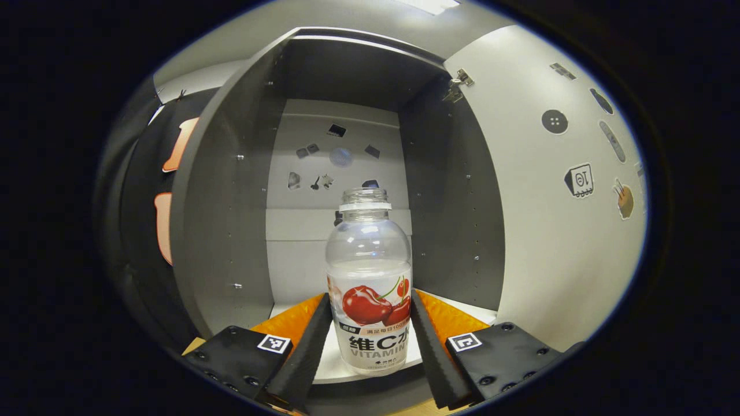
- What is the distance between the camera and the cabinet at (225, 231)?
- approximately 14.5 cm
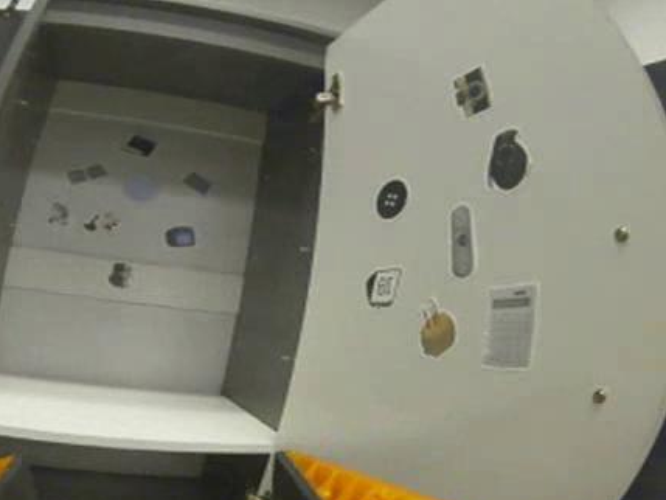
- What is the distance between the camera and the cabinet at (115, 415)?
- approximately 53.9 cm
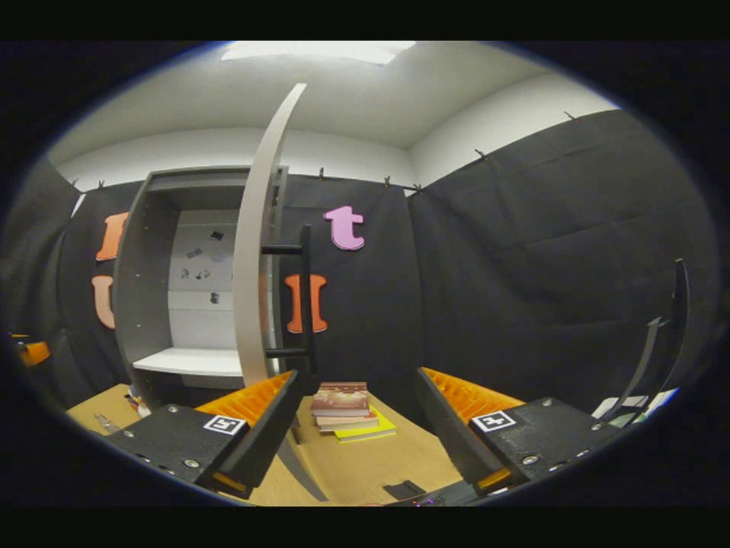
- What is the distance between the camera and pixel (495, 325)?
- approximately 82.9 cm
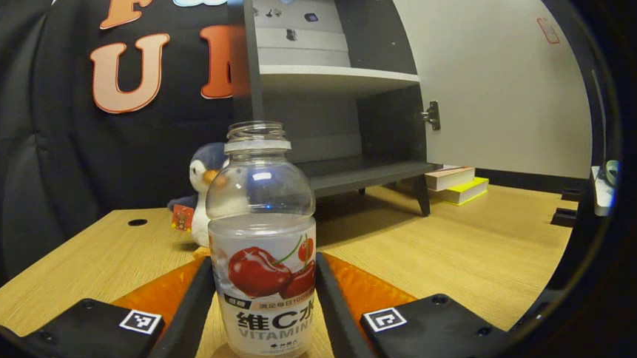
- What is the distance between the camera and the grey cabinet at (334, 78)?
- approximately 36.2 cm
